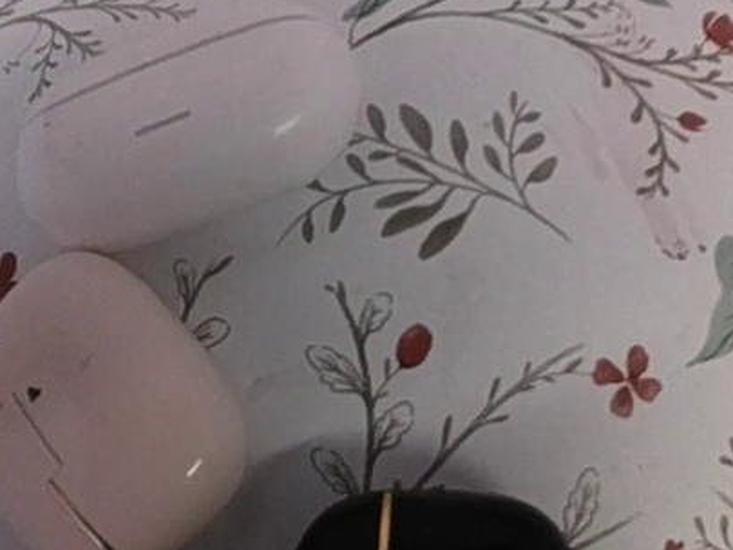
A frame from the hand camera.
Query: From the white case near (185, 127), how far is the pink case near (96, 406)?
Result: approx. 0.046 m
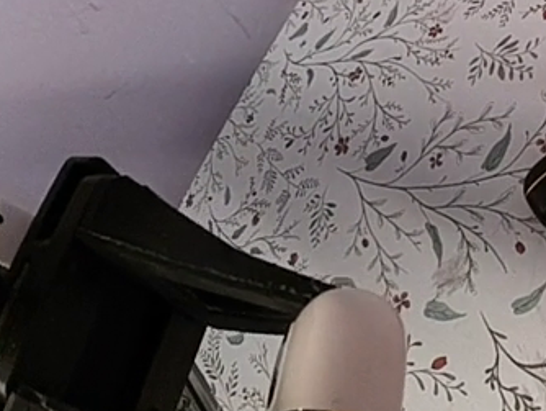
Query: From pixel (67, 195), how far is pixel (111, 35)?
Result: approx. 0.533 m
